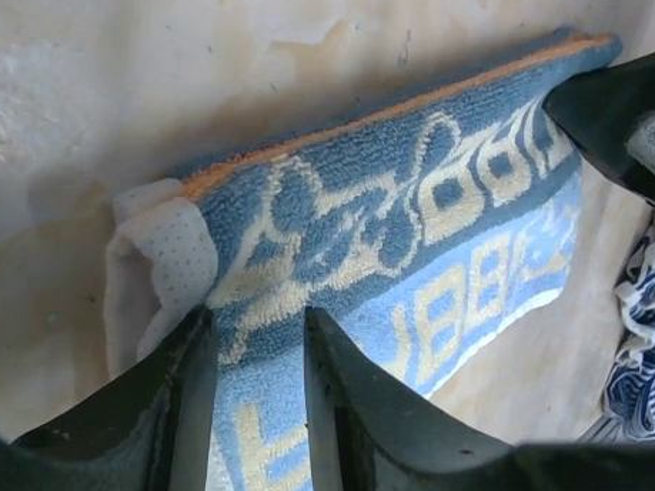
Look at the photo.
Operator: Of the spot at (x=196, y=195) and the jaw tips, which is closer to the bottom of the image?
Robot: The jaw tips
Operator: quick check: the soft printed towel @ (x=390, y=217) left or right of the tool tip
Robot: Right
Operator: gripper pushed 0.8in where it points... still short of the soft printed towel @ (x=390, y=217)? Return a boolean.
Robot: True
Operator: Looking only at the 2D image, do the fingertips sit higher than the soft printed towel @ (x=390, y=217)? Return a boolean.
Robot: False
